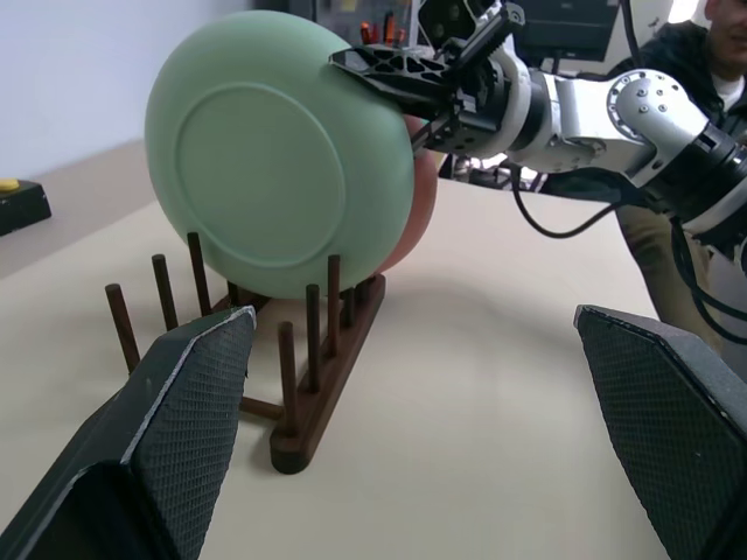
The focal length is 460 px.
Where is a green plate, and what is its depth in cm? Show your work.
Pixel: (278, 160)
Edge pixels: (186, 39), (368, 276)
Apparent size = sqrt((368 - 186)^2 + (276 - 39)^2) = 299 px
Real size: about 18.7 cm
Distance = focal length * real size / apparent size = 460 * 18.7 / 299 = 28.8 cm
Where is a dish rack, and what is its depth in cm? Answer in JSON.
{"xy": [301, 417], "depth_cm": 27.5}
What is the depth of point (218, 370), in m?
0.082
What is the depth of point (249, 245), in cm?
32.0
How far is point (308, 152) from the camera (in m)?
0.275
